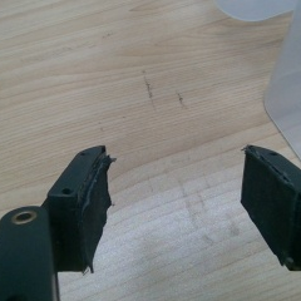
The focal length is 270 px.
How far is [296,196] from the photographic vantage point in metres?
0.072

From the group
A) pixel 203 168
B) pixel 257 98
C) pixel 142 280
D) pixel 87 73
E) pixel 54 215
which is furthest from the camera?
pixel 87 73

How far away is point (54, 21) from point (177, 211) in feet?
0.725

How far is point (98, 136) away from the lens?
0.200 meters

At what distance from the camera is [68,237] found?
0.072 metres

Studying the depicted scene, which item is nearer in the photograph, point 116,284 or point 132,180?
point 116,284

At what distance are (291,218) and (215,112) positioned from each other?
0.133 meters

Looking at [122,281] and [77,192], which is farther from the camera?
[122,281]

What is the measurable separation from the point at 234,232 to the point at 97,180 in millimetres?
105

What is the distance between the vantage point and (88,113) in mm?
210

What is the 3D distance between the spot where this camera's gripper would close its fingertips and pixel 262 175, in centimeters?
3.6

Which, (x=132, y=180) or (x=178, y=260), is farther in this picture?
(x=132, y=180)

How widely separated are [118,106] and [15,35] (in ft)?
0.466

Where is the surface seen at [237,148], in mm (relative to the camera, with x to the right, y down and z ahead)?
(58, -1, 183)

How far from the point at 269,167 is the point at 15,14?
29.9 centimetres

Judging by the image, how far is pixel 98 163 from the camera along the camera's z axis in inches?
3.58

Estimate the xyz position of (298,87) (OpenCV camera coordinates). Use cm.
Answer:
(8.3, -3.6, 15.3)

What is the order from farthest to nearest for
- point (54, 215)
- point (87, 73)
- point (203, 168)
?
point (87, 73) > point (203, 168) > point (54, 215)

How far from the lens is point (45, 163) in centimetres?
19.4

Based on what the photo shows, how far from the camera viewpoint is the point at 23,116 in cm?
21.6

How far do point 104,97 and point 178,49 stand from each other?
7.6cm

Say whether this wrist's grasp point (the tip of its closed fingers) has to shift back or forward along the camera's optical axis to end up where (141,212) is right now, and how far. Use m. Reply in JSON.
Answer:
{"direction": "forward", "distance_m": 0.058}

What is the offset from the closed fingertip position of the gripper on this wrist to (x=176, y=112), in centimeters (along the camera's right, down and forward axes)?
(1.0, -3.0, 9.0)

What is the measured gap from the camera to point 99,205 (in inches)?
3.44

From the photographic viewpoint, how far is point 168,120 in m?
0.199

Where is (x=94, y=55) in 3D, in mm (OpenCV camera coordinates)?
(-49, -83, 238)

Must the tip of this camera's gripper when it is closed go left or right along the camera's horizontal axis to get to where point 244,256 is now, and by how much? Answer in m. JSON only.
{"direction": "right", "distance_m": 0.043}
